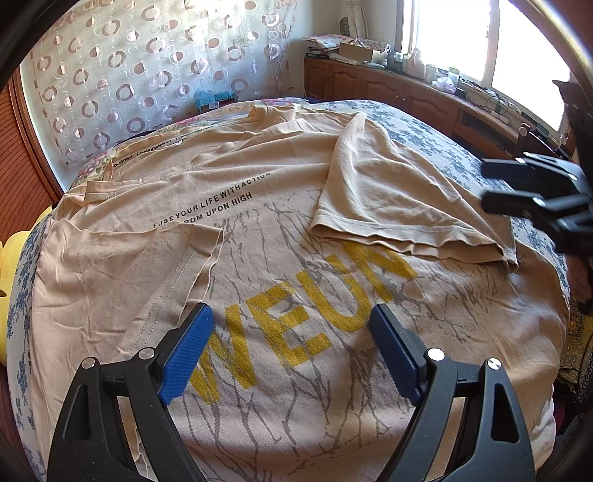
closer: pixel (x=417, y=235) or pixel (x=281, y=391): pixel (x=281, y=391)
pixel (x=399, y=89) distance to camera: 104.5cm
sensor-to-beige t-shirt at pixel (x=296, y=230) distance: 15.9cm
foreground pick, pixel (x=479, y=196) vs pixel (x=314, y=66): pixel (x=479, y=196)
foreground pick, pixel (x=184, y=324) vs pixel (x=446, y=233): pixel (x=184, y=324)
